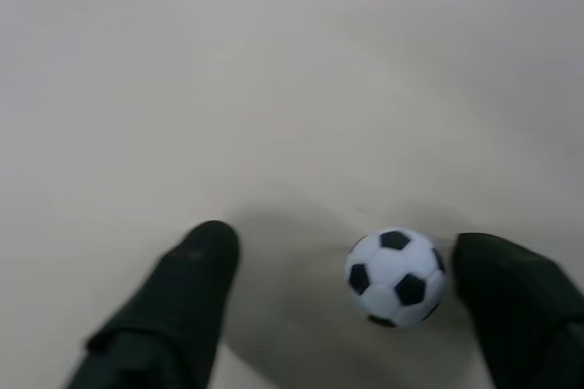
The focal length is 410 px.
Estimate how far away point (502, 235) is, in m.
0.097
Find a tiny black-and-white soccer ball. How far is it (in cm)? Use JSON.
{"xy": [396, 277], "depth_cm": 8.2}
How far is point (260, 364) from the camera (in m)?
0.091
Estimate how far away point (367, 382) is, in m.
0.088
